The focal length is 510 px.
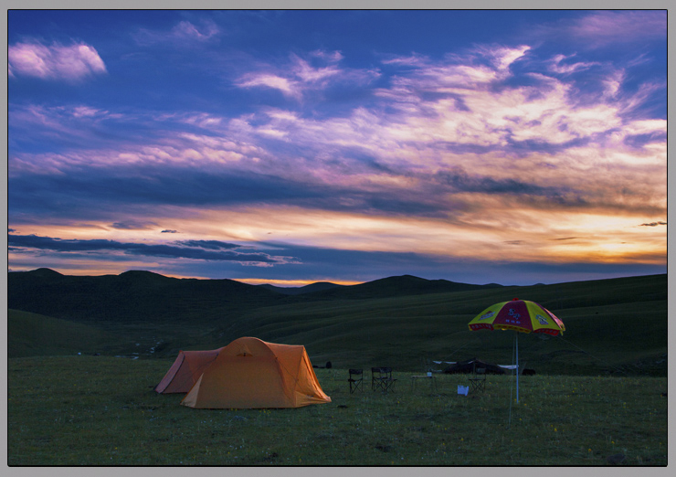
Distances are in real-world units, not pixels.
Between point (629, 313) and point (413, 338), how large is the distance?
808 inches

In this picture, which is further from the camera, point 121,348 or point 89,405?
point 121,348

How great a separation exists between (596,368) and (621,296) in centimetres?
3335

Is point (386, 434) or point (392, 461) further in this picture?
point (386, 434)

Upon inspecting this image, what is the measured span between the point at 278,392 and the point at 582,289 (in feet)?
230

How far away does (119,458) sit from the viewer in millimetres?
12203

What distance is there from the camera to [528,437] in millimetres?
13547

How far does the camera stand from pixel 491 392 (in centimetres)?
2072

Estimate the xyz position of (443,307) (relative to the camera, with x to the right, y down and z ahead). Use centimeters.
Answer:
(1526, 998, 7325)

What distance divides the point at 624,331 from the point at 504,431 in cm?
3589

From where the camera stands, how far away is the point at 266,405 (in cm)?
1850

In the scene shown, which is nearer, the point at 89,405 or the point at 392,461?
the point at 392,461

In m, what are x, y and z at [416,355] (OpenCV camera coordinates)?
(6.68, 10.04, 43.31)

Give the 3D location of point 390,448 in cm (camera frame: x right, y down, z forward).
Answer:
(133, 530, 1279)

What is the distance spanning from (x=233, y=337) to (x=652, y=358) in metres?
56.5

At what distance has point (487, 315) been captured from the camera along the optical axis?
16.8 meters

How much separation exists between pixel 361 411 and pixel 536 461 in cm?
702

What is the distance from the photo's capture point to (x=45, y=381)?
26156 mm

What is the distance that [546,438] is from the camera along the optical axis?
13414 mm

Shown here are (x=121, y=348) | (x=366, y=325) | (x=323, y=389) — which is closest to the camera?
(x=323, y=389)

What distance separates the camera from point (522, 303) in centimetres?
1619

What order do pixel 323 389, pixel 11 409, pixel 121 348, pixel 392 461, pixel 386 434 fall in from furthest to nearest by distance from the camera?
pixel 121 348 → pixel 323 389 → pixel 11 409 → pixel 386 434 → pixel 392 461

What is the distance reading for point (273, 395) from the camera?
18.8m
